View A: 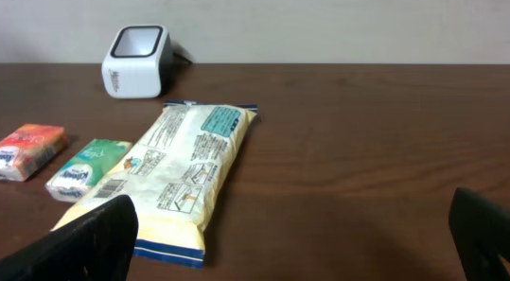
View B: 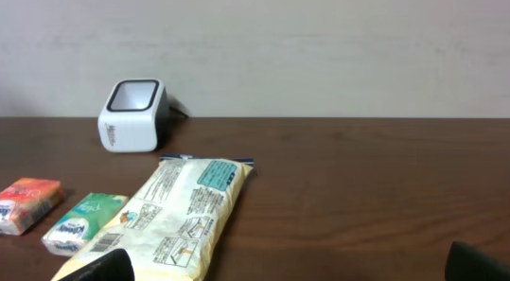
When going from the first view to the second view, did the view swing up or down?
up
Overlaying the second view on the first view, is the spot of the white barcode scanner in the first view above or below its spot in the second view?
above
